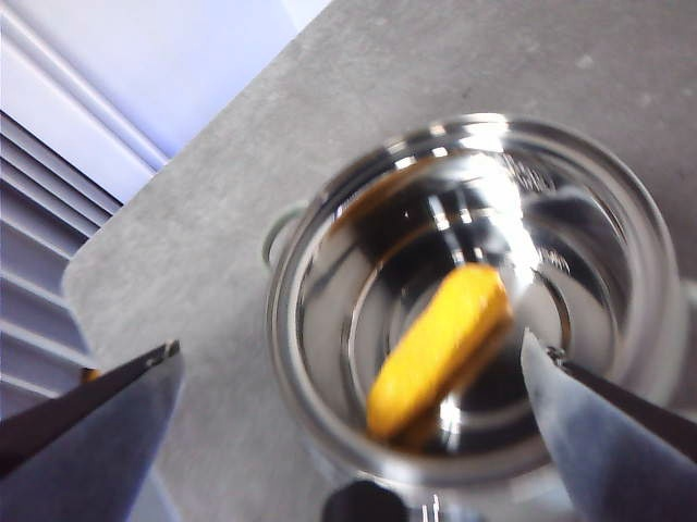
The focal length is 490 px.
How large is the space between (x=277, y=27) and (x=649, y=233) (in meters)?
1.273

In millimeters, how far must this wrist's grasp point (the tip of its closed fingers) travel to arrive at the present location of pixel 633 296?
177

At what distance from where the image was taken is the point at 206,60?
1256 mm

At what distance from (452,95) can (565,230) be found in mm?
280

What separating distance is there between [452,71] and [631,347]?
0.425m

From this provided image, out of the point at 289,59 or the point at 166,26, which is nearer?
the point at 289,59

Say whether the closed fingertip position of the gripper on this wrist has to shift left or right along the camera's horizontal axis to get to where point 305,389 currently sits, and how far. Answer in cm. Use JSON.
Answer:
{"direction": "left", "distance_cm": 3.1}

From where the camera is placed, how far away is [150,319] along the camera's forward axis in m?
0.559

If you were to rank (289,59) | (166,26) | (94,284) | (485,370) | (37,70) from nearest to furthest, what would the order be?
(485,370), (94,284), (289,59), (37,70), (166,26)

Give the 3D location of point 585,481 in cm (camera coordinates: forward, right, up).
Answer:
(10.5, 4.8, -4.7)

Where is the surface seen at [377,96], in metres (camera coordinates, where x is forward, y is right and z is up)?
(0.597, 0.024, 0.199)

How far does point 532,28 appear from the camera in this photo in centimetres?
54.8

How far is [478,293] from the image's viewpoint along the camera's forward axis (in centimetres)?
32.0

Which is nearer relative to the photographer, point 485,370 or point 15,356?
point 485,370

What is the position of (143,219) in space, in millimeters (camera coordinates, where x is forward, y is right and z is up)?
(660, -287, 54)

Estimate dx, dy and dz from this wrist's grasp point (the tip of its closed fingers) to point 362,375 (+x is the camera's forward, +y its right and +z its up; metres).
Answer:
(0.225, 0.004, -0.060)

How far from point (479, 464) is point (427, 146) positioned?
206mm

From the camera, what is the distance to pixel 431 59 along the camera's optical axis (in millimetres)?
591

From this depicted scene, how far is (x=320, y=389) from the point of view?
305mm

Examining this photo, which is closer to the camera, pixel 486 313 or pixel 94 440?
pixel 94 440

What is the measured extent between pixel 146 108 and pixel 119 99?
67mm

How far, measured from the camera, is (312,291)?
345 mm

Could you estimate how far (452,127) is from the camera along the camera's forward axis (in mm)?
326

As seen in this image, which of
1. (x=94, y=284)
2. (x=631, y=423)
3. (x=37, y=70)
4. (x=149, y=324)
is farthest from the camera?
(x=37, y=70)

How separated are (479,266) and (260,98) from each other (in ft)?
1.583

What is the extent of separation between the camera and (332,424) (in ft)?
0.900

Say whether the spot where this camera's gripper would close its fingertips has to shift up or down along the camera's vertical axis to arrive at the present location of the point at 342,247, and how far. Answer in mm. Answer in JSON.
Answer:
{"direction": "up", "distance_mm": 35}
